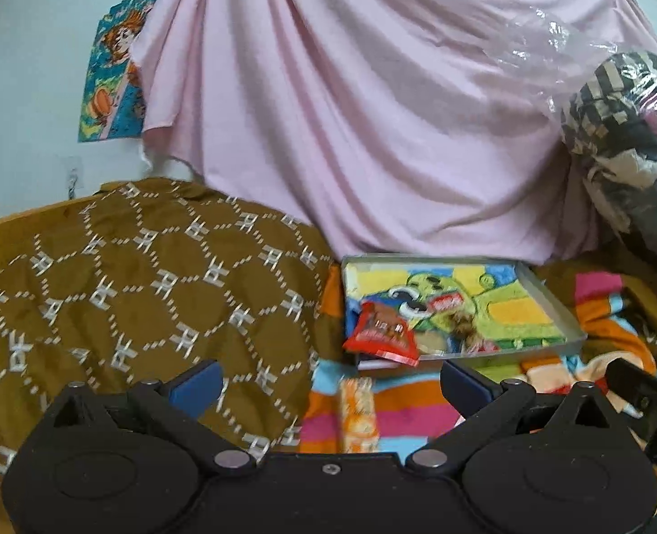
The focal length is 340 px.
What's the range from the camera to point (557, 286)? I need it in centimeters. 49.0 cm
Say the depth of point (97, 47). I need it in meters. 0.542 m
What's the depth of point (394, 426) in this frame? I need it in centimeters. 32.6 cm
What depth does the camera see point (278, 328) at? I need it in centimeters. 38.5 cm
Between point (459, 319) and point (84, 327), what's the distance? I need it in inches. 18.5 in
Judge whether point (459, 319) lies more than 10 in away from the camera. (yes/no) Yes
